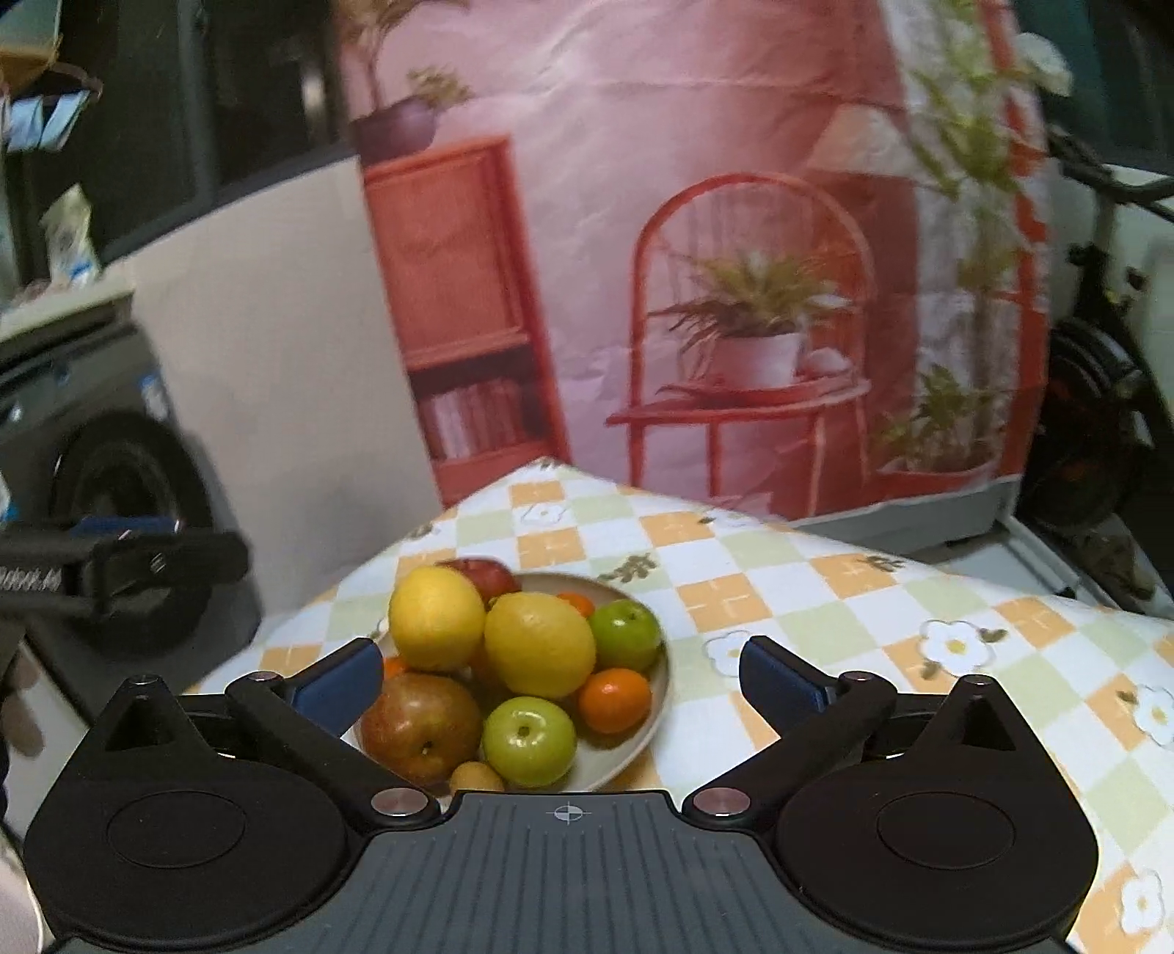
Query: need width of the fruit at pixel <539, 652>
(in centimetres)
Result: 5.9 cm.
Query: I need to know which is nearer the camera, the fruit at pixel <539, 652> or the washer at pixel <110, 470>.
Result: The fruit.
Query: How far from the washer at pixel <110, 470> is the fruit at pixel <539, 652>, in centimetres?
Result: 105.7 cm.
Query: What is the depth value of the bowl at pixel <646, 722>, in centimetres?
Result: 27.6 cm.
